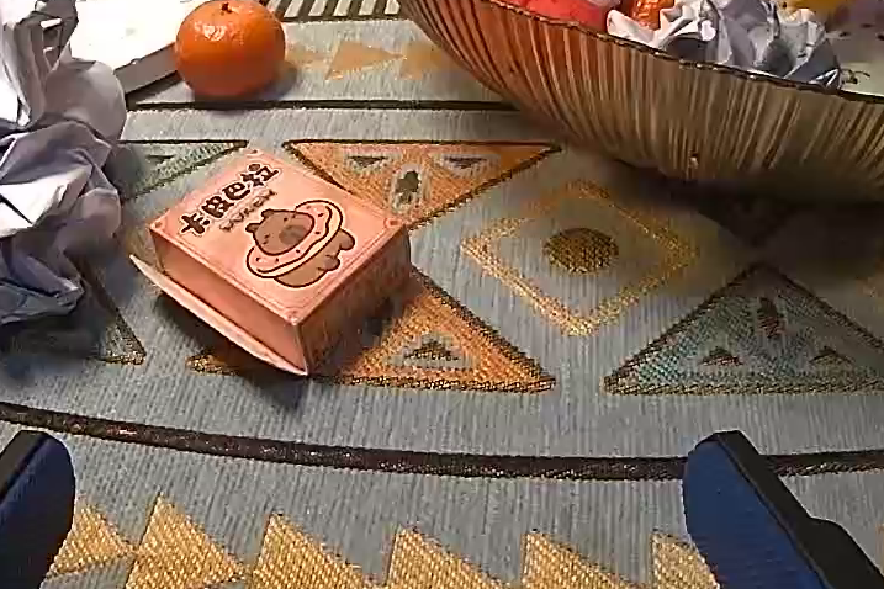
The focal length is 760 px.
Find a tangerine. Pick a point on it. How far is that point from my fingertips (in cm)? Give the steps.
Where the fingertips would meet: pixel (377, 432), depth: about 12.9 cm
Tangerine: pixel (228, 46), depth: about 24.5 cm
Forward = object depth - fingertip depth = 24.5 - 12.9 = 11.6 cm
Right of the fingertips: about -4.9 cm
Down from the fingertips: about -9.5 cm
Distance = sqrt(forward^2 + right^2 + down^2) = sqrt(11.6^2 + (-4.9)^2 + (-9.5)^2) = 15.8 cm
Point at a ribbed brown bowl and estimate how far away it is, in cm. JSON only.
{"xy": [719, 102], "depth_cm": 13.3}
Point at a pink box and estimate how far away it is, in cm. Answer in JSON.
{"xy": [282, 256], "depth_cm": 17.8}
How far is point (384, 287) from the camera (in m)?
0.186
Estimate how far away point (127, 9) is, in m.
0.293
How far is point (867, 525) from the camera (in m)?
0.129
